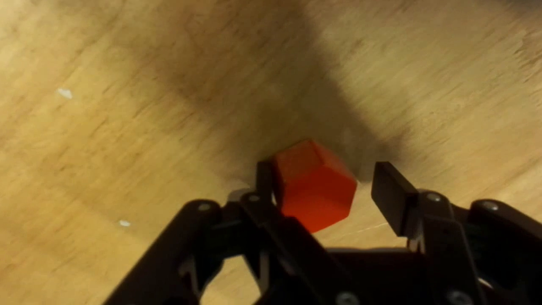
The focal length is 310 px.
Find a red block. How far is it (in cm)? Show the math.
Pixel: (319, 195)
Edge pixels: (294, 145), (332, 223)
Size in pixels = √((332 - 294)² + (223 - 145)²) = 87 px
True size ≈ 4.2 cm
Distance from the camera = focal length · true size / size in pixels = 310 · 4.2 / 87 = 15.0 cm
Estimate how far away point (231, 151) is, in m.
0.157
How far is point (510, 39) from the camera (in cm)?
15.0
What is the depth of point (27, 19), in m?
0.118
